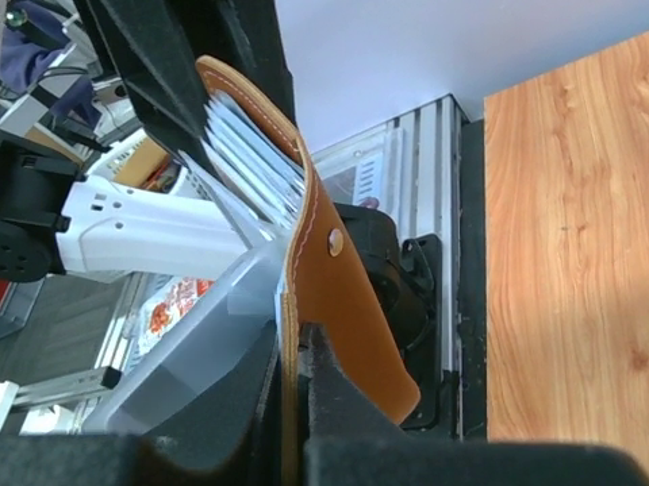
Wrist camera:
Query: Tell me the distance from the camera to the surface at x=157, y=51. Give it in cm.
Result: Around 18.3 cm.
Query: Which has the lower depth value, the surface at x=634, y=72 or the surface at x=125, y=261?
Result: The surface at x=125, y=261.
Query: Is the surface at x=248, y=385 further away from the camera than the surface at x=68, y=300? Reply YES or NO.
Result: NO
Query: So which is further, the surface at x=575, y=385 or the surface at x=141, y=485?
Result: The more distant is the surface at x=575, y=385.
Query: How far apart, point to point, are the surface at x=141, y=485 and the surface at x=634, y=72 in cm?
Result: 63.2 cm
